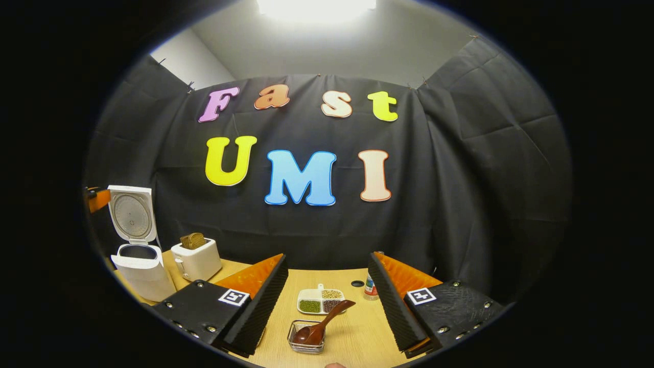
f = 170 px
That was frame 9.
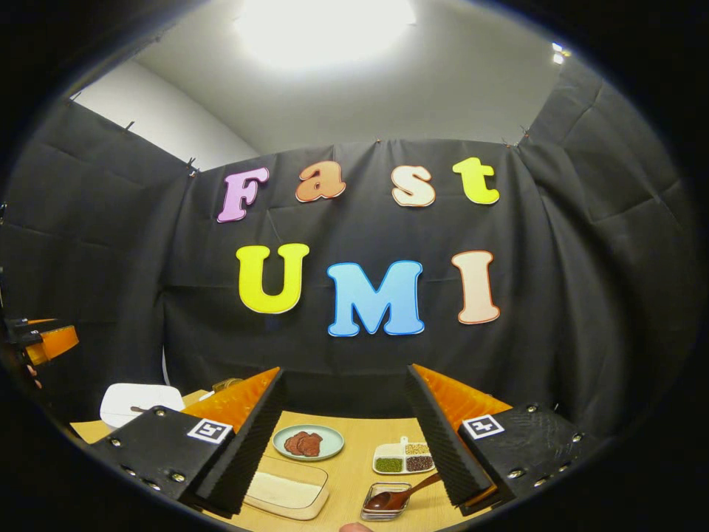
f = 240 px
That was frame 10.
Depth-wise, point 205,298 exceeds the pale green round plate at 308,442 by 15.9in.
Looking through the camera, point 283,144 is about 94.0in away.
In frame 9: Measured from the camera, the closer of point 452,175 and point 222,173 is point 452,175.
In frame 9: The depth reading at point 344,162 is 32.9in.
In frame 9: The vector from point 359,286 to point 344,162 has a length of 25.7in.
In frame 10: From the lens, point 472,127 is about 66.8in away.
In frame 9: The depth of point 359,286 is 19.6in.
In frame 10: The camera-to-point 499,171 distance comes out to 37.0in.
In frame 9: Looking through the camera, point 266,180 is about 31.2in away.
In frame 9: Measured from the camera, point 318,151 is 32.8in away.
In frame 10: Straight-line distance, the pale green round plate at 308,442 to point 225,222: 41.3in.
